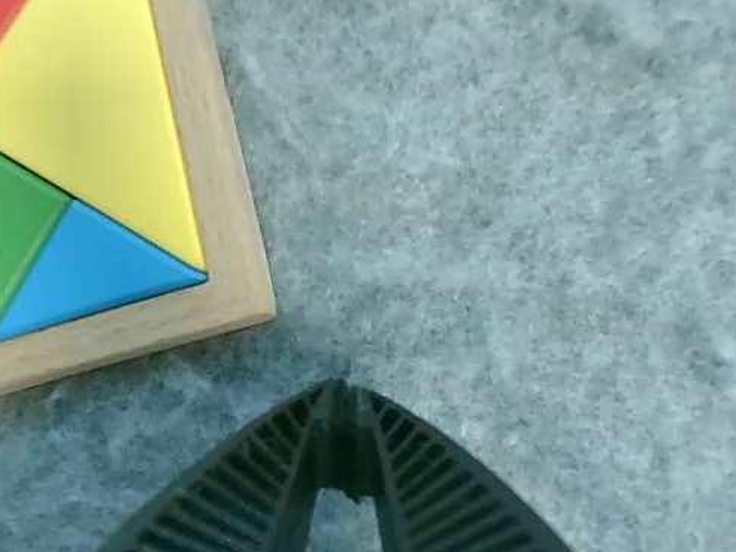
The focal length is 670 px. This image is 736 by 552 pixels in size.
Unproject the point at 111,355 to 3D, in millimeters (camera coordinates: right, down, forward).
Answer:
(-51, 16, 136)

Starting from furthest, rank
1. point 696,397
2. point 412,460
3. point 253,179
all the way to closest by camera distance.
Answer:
1. point 253,179
2. point 696,397
3. point 412,460

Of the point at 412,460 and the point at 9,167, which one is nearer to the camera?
the point at 412,460

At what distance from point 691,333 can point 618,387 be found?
0.67 inches

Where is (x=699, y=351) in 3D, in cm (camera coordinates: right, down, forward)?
(6.2, 1.4, 12.5)

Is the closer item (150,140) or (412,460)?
(412,460)

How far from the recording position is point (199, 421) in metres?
0.140

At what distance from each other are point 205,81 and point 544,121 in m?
0.070

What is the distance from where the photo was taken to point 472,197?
13.6 cm

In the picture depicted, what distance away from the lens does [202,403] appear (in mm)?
140

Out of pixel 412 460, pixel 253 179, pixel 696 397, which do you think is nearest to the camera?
pixel 412 460

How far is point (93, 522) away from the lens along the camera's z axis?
0.140 metres

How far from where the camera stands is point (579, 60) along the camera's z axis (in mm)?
136

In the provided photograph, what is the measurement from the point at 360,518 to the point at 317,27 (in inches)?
4.04

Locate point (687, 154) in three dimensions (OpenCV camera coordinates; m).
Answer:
(0.062, -0.024, 0.130)

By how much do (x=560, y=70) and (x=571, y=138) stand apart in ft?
0.047

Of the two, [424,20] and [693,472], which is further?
[424,20]

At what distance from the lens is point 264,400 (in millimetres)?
138

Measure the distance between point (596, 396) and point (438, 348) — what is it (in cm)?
3.1

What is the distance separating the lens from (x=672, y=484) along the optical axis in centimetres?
12.3

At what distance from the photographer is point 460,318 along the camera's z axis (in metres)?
0.133

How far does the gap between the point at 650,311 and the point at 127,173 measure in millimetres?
107

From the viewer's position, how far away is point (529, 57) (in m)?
0.138
